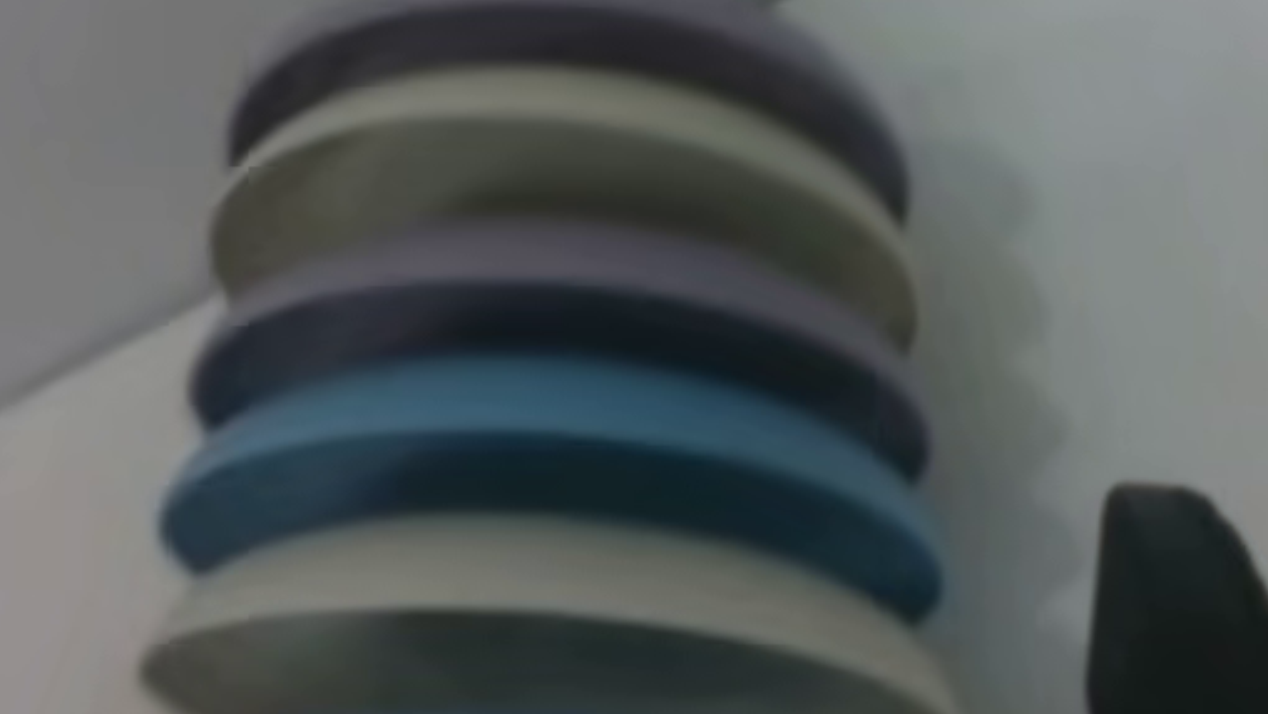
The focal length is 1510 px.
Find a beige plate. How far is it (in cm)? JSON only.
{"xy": [404, 155], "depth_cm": 37.0}
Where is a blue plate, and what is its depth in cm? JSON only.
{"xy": [486, 431], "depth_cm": 30.5}
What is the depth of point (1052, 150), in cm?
47.7
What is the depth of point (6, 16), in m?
0.495
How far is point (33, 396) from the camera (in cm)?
70.8
